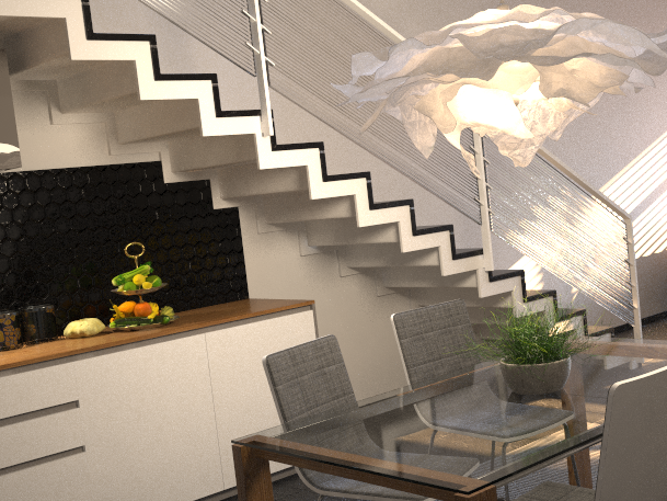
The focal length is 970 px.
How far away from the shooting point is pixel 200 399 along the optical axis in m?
4.68

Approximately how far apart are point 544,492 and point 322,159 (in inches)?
91.3

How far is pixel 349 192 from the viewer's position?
16.3 ft

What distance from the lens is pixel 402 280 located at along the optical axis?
20.2 feet

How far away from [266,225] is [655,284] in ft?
13.9

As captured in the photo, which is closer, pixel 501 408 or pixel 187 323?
pixel 501 408

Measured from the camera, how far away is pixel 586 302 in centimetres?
777

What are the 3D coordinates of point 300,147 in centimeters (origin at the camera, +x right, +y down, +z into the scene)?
(-16, -50, 474)

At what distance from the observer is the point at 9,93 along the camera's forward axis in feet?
14.4

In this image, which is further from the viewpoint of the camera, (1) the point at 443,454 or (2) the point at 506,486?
(2) the point at 506,486

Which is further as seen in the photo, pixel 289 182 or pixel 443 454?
pixel 289 182

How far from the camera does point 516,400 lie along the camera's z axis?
124 inches

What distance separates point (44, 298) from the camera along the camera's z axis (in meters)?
4.81

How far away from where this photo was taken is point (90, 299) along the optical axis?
4.97m

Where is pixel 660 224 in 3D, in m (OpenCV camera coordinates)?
(2.90, -0.23, 8.52)

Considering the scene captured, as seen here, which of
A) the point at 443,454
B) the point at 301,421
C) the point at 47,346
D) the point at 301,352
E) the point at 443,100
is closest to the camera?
the point at 443,454

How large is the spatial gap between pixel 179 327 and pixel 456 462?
2.37 metres

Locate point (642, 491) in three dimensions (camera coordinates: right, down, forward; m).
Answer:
(0.81, 0.63, 2.52)

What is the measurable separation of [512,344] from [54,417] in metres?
2.07

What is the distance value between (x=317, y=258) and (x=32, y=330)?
6.29 feet

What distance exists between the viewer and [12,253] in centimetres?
471

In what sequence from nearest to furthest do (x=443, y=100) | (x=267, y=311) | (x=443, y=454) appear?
(x=443, y=454) < (x=443, y=100) < (x=267, y=311)

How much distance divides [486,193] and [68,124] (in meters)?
2.33
